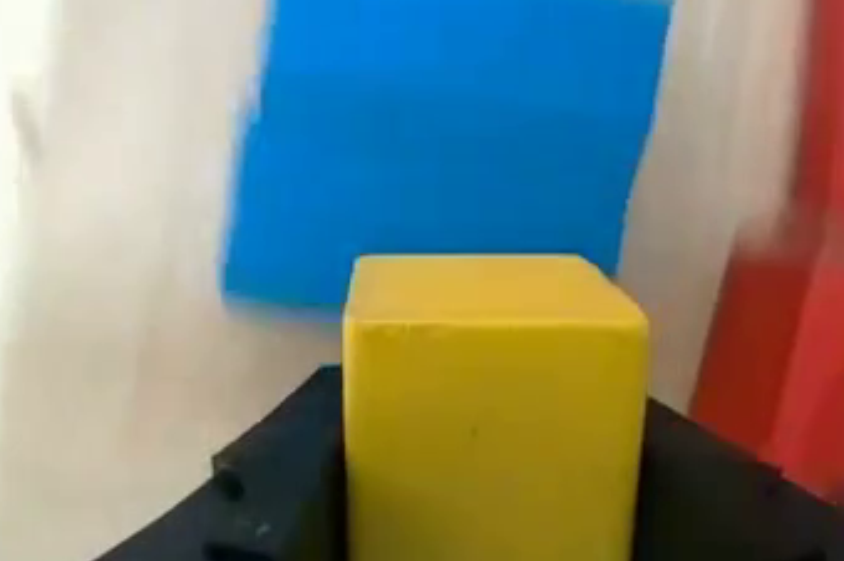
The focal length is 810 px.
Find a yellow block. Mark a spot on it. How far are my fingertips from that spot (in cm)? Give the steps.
Where the fingertips would meet: pixel (480, 422), depth ≈ 11.0 cm
Yellow block: pixel (495, 343), depth ≈ 7.4 cm
Ahead = object depth - fingertip depth = 7.4 - 11.0 = -3.6 cm
Right of the fingertips ≈ -0.2 cm
Down from the fingertips ≈ -1.3 cm
Total distance = sqrt(ahead^2 + right^2 + down^2) = sqrt((-3.6)^2 + (-0.2)^2 + (-1.3)^2) = 3.8 cm
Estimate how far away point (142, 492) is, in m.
0.150
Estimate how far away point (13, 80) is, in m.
0.143
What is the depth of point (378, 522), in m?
0.078
